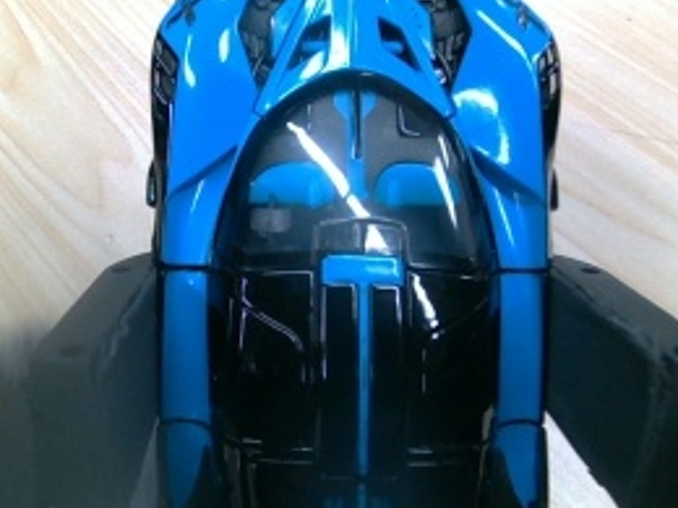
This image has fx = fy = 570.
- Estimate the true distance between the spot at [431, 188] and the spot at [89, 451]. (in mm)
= 54
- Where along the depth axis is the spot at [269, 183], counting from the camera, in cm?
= 8.0
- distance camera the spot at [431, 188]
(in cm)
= 8.0
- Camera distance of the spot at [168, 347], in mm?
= 79
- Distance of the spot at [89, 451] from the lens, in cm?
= 6.0
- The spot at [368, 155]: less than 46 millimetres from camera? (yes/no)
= No.
